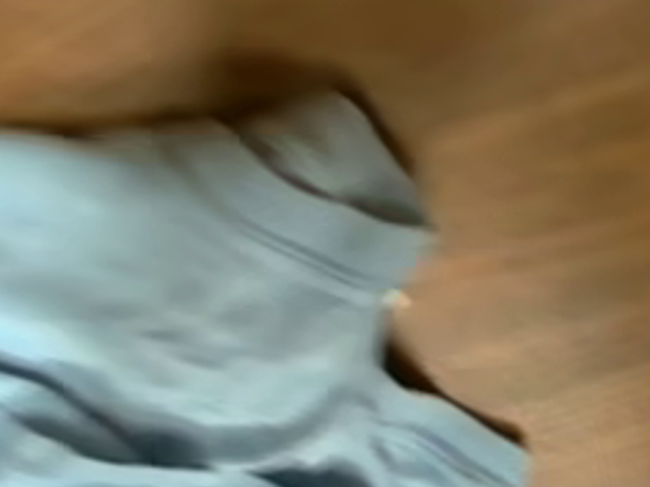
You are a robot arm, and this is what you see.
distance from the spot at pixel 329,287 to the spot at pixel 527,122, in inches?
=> Close to 2.9 inches.
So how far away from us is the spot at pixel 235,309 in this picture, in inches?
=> Estimated at 10.6 inches.
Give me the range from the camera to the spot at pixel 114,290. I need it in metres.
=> It's 0.267 metres away.
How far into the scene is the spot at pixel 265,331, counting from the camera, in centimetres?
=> It's about 27.0 centimetres away.
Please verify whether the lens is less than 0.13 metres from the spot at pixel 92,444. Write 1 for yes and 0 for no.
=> 0
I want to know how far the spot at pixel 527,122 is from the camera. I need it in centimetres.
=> About 24.5 centimetres.
